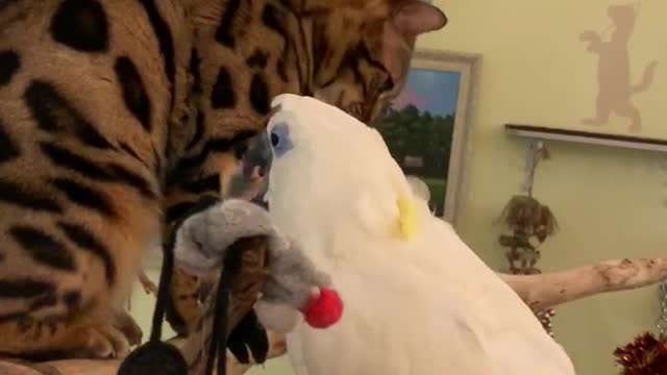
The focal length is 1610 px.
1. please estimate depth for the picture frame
320 centimeters or so.
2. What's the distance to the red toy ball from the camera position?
108 centimeters or so.
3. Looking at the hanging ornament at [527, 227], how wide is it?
10 centimeters or so.
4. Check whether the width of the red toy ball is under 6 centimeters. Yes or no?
Yes
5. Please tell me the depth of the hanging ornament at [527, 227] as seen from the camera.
The depth is 315 centimeters.
